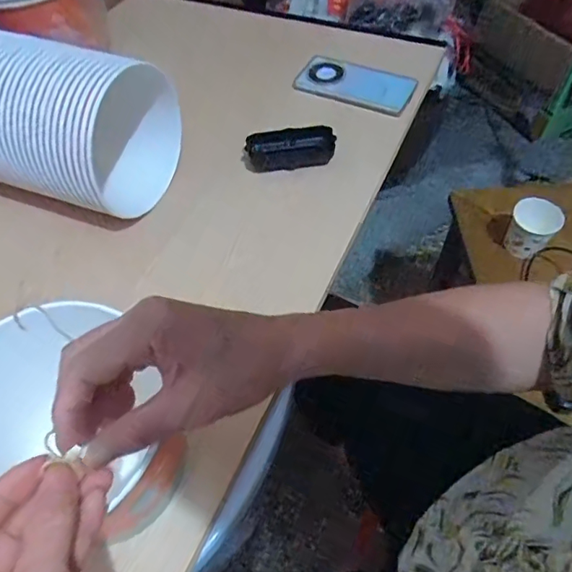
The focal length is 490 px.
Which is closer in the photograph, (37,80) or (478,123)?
(37,80)

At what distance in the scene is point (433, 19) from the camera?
1.064m

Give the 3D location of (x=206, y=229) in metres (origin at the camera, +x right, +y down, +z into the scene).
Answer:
(-0.159, -0.114, 0.982)

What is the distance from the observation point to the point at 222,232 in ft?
3.223

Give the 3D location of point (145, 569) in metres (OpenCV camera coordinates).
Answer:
(-0.112, 0.226, 0.390)

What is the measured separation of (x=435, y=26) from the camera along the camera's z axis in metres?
1.090

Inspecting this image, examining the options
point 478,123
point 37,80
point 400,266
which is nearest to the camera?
point 37,80

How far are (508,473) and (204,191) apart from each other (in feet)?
2.318

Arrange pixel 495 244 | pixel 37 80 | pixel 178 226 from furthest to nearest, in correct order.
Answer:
pixel 178 226, pixel 495 244, pixel 37 80

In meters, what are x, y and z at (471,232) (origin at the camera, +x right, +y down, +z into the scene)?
(0.332, -0.095, 0.873)

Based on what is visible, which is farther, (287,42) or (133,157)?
(287,42)

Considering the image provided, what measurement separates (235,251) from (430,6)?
0.648 meters

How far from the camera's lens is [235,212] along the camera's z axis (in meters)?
0.946

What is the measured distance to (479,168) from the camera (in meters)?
1.536

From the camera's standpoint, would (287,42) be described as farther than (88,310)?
Yes

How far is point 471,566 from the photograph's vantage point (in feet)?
1.091

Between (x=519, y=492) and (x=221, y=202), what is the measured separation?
70.9 centimetres

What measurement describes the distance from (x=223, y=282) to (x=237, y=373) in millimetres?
787

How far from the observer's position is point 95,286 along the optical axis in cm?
102.7

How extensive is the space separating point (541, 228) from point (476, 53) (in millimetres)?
773

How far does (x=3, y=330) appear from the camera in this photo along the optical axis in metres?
0.357

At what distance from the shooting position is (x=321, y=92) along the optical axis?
0.705 m

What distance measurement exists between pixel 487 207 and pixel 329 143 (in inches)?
14.42
